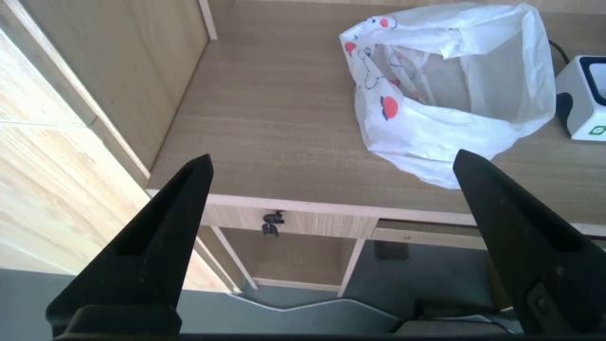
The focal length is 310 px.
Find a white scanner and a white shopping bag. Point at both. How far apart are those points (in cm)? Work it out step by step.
White scanner: pixel (582, 116), depth ≈ 42.3 cm
White shopping bag: pixel (454, 90), depth ≈ 49.6 cm
Difference in the image plane ≈ 15.3 cm
Depth difference = 49.6 - 42.3 = 7.3 cm
Distance = √(difference in the image plane² + depth difference²) = √(15.3² + 7.3²) = 17.0 cm
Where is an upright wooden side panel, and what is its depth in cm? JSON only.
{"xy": [124, 65], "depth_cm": 35.1}
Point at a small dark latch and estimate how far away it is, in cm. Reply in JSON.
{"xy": [273, 224], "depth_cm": 46.4}
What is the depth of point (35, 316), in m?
1.048
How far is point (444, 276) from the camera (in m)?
1.039
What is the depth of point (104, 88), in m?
0.323
